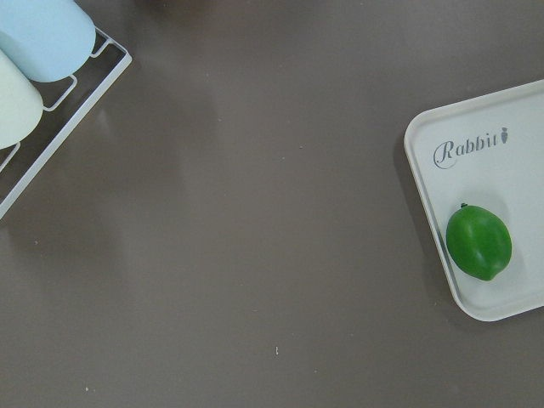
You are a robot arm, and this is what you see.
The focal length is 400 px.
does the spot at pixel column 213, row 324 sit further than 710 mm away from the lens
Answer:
no
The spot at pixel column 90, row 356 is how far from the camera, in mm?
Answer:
388
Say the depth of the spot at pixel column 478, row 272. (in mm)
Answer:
373
